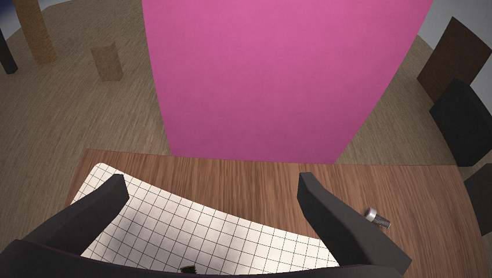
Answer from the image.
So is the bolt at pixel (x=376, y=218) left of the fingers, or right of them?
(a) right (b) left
a
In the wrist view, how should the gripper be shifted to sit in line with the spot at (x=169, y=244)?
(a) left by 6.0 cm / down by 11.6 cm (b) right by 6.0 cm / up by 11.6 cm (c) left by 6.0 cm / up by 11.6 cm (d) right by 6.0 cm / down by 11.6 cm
a
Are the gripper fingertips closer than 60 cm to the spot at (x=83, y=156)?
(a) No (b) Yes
b
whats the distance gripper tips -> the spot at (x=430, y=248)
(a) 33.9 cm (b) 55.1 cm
a
